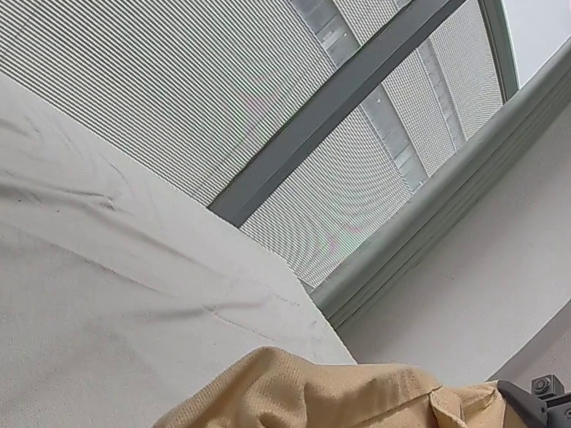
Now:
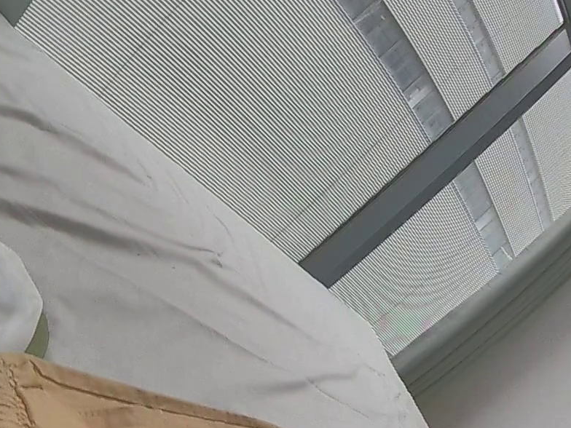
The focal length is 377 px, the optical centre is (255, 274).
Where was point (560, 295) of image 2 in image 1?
[472, 218]
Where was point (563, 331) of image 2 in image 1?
[477, 252]
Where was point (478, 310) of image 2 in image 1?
[391, 237]
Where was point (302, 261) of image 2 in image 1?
[213, 200]
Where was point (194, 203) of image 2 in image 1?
[88, 151]
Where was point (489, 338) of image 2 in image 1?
[406, 264]
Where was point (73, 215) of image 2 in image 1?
out of view
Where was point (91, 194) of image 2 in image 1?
out of view
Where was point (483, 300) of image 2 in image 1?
[396, 226]
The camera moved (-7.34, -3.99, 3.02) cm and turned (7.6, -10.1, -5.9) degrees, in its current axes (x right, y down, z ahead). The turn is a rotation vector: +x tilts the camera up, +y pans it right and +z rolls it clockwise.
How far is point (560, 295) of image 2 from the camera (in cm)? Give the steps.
Match in image 1: (472, 218)
Lens distortion: too large to triangulate
Depth ≈ 173.8 cm
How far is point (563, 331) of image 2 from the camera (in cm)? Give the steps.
Match in image 1: (477, 252)
Lens distortion: too large to triangulate
Depth ≈ 164.7 cm
